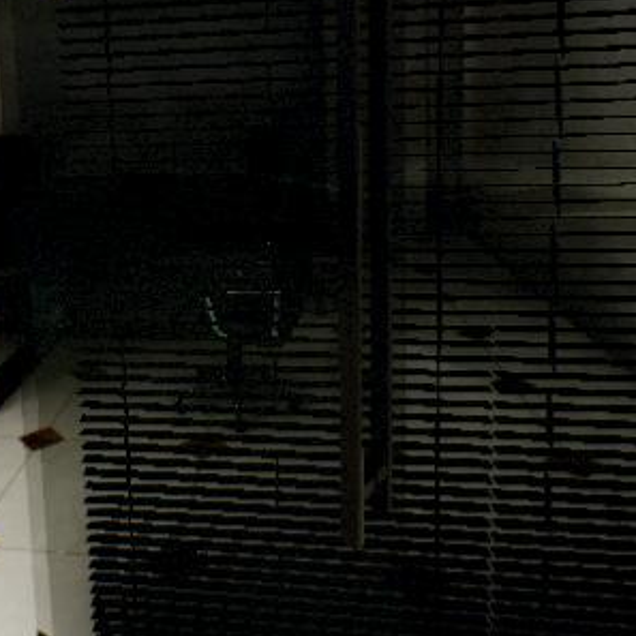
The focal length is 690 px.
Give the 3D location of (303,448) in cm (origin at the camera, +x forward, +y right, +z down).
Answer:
(320, -10, 53)

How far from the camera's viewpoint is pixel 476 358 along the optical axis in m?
1.76

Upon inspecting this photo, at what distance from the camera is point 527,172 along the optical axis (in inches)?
214

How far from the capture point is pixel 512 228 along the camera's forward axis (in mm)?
5896

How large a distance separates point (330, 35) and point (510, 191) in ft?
7.55

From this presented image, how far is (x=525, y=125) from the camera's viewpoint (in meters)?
5.38

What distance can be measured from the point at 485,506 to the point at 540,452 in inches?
7.5

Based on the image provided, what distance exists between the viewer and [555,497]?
1.88 m

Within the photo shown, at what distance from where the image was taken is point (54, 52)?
678cm

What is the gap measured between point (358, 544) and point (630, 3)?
3517 millimetres

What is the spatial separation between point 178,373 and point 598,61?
2981mm

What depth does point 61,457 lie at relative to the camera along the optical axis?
9.84 feet

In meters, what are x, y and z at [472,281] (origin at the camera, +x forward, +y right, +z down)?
(1.69, 0.34, -0.10)

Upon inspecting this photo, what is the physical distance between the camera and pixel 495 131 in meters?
6.13

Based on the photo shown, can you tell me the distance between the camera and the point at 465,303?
5.23m

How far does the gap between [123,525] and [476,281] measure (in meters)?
1.09

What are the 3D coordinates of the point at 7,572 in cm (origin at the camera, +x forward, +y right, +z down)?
(232, -103, 82)
